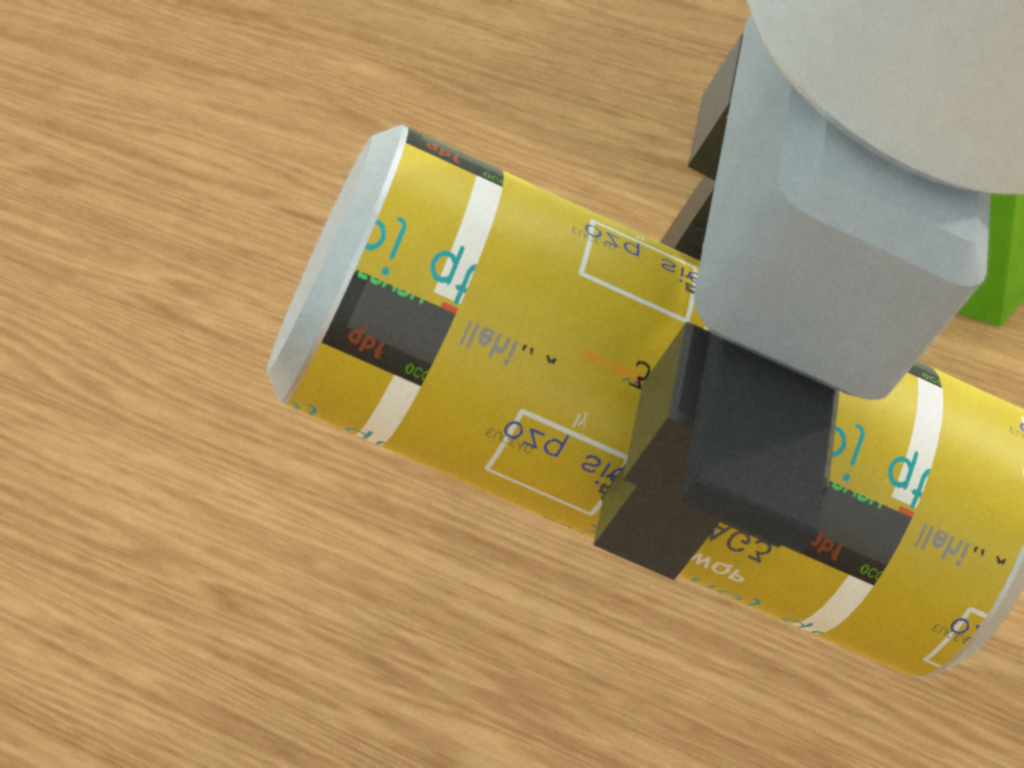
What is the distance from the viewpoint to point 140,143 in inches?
101.04

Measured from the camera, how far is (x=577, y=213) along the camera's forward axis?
38.7 centimetres

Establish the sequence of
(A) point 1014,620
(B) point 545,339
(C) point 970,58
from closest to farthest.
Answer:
(C) point 970,58 < (B) point 545,339 < (A) point 1014,620

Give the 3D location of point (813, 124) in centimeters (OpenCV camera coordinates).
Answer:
(4.3, -3.7, 32.2)

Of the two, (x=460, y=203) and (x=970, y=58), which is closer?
(x=970, y=58)

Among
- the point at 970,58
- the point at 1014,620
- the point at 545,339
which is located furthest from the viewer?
the point at 1014,620

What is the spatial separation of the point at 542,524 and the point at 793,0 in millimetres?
1678

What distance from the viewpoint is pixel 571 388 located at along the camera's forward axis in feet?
1.223

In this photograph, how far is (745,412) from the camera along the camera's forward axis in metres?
0.330

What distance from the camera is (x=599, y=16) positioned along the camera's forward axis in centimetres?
280.1

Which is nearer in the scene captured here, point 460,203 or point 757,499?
point 757,499

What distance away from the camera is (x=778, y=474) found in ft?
1.065

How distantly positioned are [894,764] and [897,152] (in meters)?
1.476

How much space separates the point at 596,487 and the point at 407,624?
151.6 cm

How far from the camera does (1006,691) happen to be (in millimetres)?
1798

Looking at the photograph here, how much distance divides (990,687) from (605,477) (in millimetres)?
1488

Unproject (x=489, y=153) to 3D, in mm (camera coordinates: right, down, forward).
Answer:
(-25, -260, 2527)

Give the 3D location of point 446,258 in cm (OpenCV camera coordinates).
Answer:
(-1.1, -2.1, 36.9)

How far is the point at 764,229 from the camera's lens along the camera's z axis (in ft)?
1.046

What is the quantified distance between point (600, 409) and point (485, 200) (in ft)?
0.132

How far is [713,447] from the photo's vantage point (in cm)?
32.3

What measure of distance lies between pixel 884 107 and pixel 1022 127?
19mm
